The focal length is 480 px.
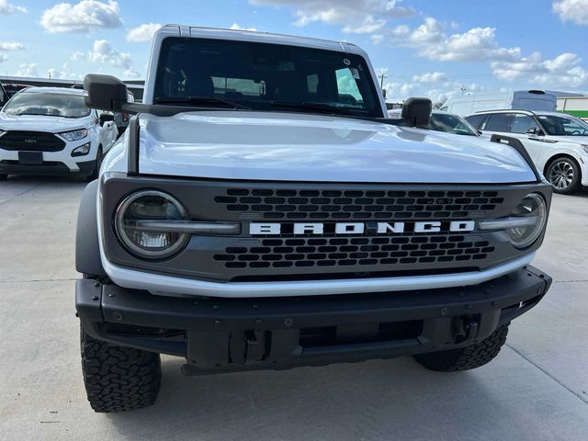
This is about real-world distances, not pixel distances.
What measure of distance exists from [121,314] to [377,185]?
1042mm

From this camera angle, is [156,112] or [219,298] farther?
[156,112]

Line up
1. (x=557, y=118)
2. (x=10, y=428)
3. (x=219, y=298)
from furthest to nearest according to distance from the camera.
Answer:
(x=557, y=118) > (x=10, y=428) > (x=219, y=298)

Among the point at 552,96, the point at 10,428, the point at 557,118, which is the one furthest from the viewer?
the point at 552,96

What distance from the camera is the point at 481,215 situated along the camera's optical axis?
2.04 meters

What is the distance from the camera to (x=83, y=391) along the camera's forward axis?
2.54 meters

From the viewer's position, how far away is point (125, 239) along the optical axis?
1.72 meters

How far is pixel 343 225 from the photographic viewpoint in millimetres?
1812

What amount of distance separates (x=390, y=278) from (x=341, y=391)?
1.01 meters

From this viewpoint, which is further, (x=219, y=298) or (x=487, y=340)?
(x=487, y=340)

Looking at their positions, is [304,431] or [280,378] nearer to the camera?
[304,431]

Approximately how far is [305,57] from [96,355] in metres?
2.50

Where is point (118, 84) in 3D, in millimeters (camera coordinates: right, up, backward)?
(-1083, 840, -2980)

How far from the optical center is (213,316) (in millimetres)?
1734

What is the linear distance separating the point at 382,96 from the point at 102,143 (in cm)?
710

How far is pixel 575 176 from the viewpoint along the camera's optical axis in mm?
9438

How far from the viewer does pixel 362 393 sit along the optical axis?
266 centimetres

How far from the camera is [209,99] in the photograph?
304 centimetres

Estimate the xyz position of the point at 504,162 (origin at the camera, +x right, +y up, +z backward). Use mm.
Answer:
(975, 270, -2238)

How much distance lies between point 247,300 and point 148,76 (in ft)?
6.73

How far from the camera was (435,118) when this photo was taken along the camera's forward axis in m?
10.8

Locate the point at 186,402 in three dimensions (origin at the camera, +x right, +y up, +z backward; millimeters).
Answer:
(-557, -941, -2498)

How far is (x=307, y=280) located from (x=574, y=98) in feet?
106
